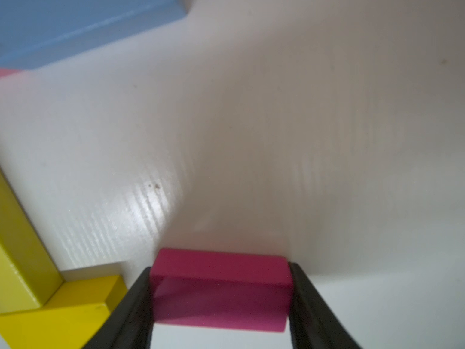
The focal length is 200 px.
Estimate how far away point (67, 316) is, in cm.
9.4
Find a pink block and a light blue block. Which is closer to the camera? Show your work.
Pink block: at (211, 289), depth ~ 8.4 cm
Light blue block: at (29, 27), depth ~ 5.9 cm
Compare the depths: 5.9 < 8.4
Closer: light blue block
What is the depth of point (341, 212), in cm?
9.1
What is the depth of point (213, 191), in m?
0.088
